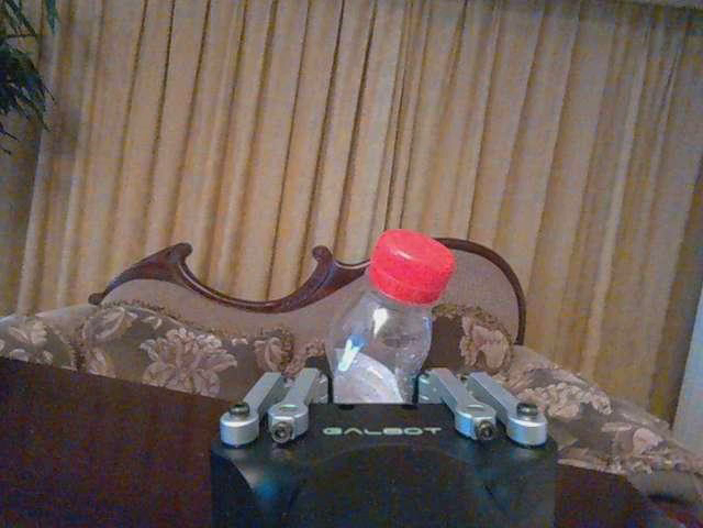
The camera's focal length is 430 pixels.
farther object (the point at (275, 227) | the point at (169, 407)): the point at (275, 227)
closer: the point at (101, 461) or the point at (64, 303): the point at (101, 461)
line length the point at (101, 461) to the point at (169, 407): 11 cm
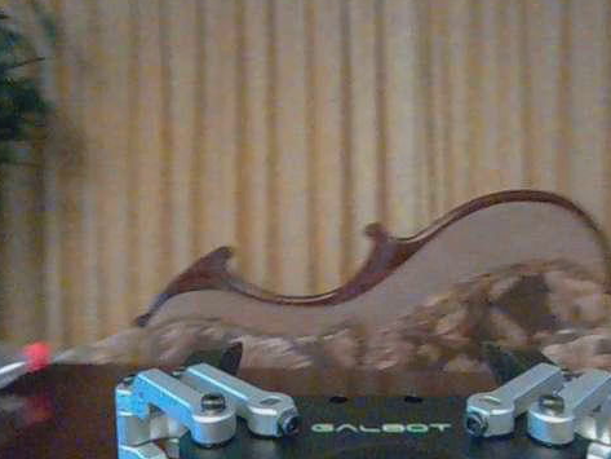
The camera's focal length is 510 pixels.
farther object (the point at (5, 129) | the point at (85, 141)): the point at (85, 141)
line length the point at (136, 242) to the point at (168, 7): 115 cm
